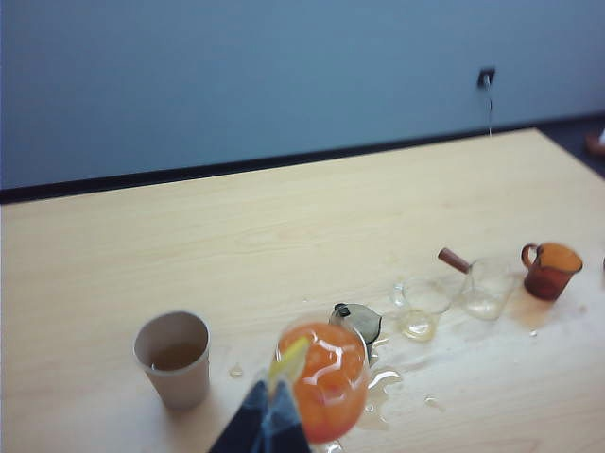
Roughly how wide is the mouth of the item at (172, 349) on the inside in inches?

3 inches

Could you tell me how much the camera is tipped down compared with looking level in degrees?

41 deg

